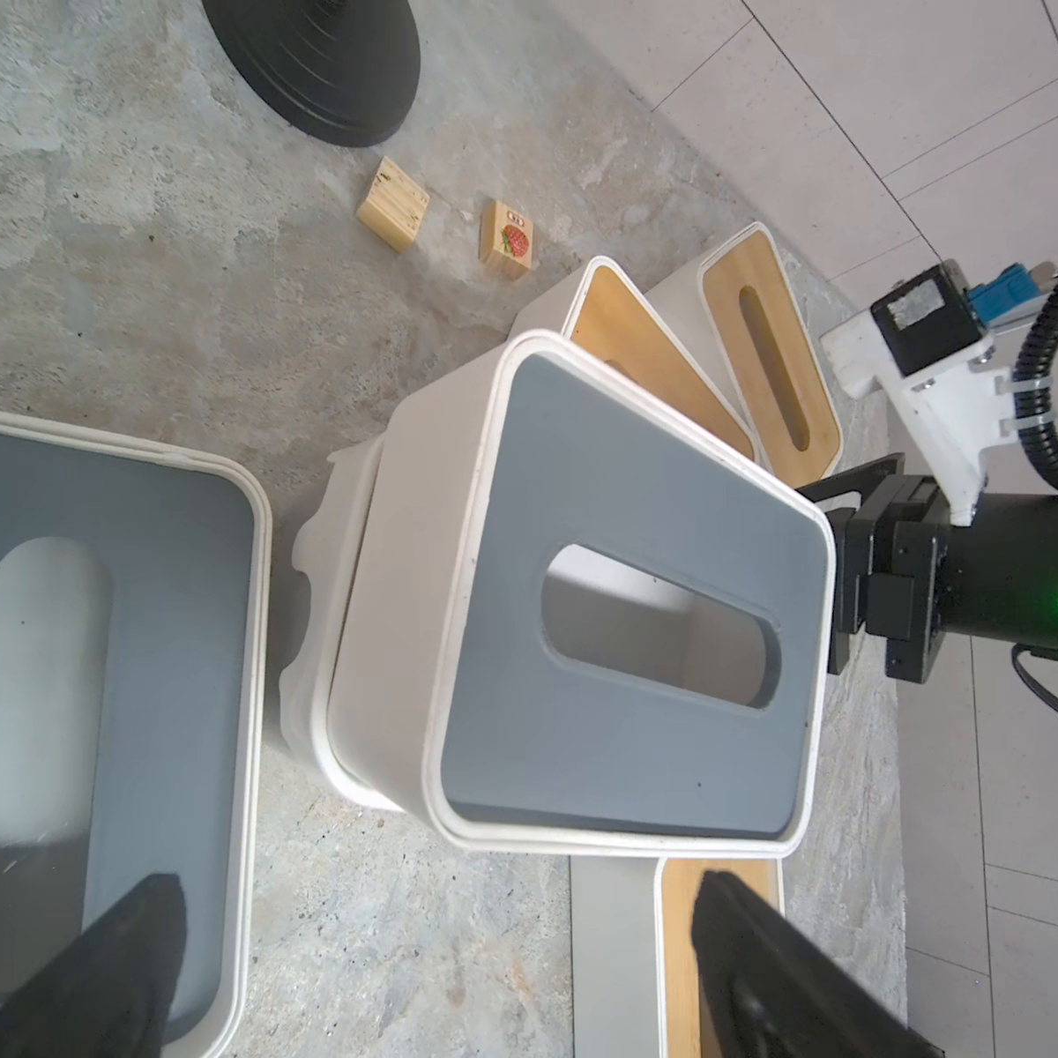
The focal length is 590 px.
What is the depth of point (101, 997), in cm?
7.0
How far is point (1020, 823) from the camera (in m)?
0.58
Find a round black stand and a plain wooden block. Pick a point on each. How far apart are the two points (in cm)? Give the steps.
Round black stand: pixel (331, 56), depth: about 28.3 cm
Plain wooden block: pixel (395, 204), depth: about 29.8 cm
Gap in the image plane: about 6.5 cm
Depth gap = 29.8 - 28.3 = 1.5 cm
Straight-line distance = sqrt(gap in the image plane^2 + depth gap^2) = sqrt(6.5^2 + 1.5^2) = 6.7 cm
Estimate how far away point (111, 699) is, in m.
0.18
